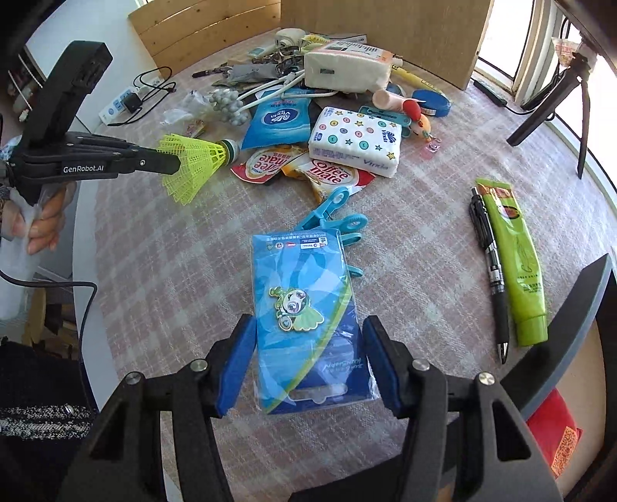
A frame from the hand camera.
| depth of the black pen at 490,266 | 150 mm |
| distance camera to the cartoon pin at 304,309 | 124 mm |
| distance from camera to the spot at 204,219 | 208 mm |
